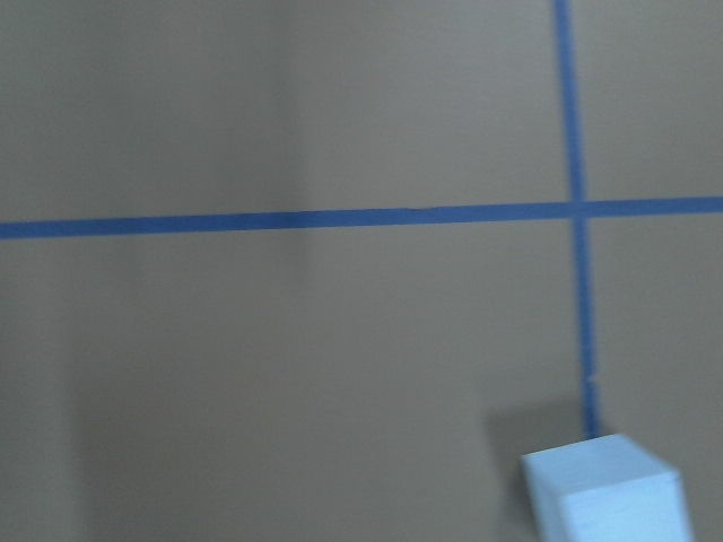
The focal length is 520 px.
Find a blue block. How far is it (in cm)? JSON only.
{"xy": [599, 490], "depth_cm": 27.3}
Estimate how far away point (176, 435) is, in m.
0.326
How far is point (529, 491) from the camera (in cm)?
32.9
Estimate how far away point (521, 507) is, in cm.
33.0
